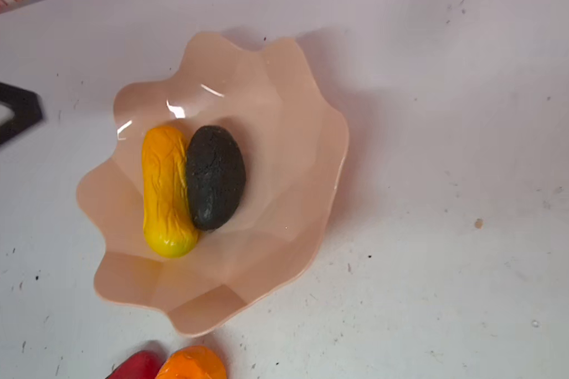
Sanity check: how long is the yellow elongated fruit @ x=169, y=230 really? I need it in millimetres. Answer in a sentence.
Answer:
Based on the photo, the length of the yellow elongated fruit @ x=169, y=230 is estimated at 112 millimetres.
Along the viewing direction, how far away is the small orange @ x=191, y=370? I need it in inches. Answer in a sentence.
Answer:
The estimated depth of the small orange @ x=191, y=370 from the camera is 11.6 inches.
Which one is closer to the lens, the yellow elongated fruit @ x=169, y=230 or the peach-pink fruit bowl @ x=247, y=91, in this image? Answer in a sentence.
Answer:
Comparing how far the yellow elongated fruit @ x=169, y=230 and the peach-pink fruit bowl @ x=247, y=91 are from the camera, the nearer is the yellow elongated fruit.
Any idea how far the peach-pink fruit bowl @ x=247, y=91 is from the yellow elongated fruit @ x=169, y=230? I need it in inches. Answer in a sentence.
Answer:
Measured point to point, the peach-pink fruit bowl @ x=247, y=91 and the yellow elongated fruit @ x=169, y=230 are 5.7 inches apart.
